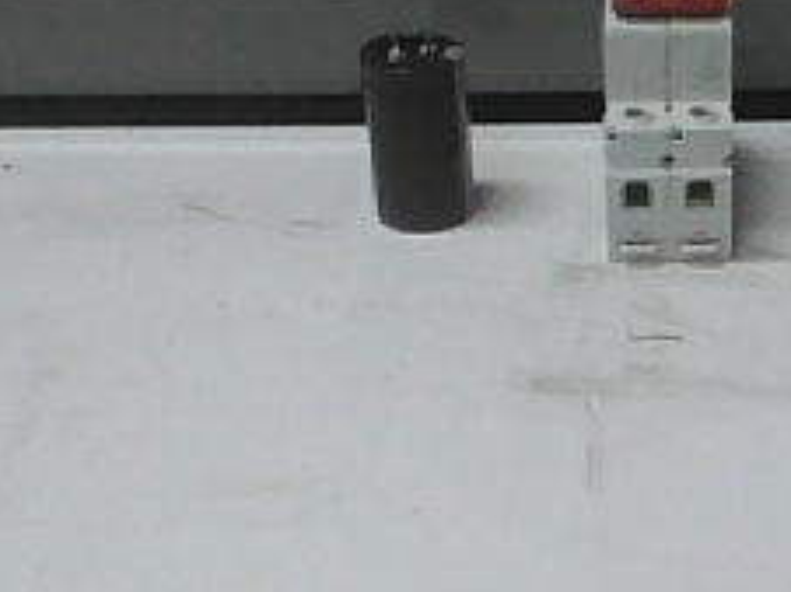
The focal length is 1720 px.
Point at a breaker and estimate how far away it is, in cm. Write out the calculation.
Pixel: (663, 29)
Endpoints: (607, 113), (729, 113)
Apparent size = 729 − 607 = 122 px
Physical size ≈ 3.3 cm
Distance from the camera = focal length × physical size / apparent size = 1720 × 3.3 / 122 = 46.5 cm
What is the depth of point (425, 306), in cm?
47.5
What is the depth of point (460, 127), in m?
0.498
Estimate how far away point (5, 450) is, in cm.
42.3
